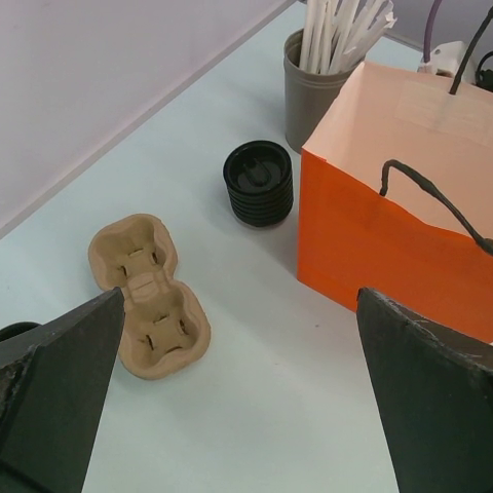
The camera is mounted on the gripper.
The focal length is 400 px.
the orange bag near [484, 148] forward offset from the jaw tips along the gripper's axis: 8.1 in.
the handle near [489, 245] from gripper fingertips: 7.0 in.
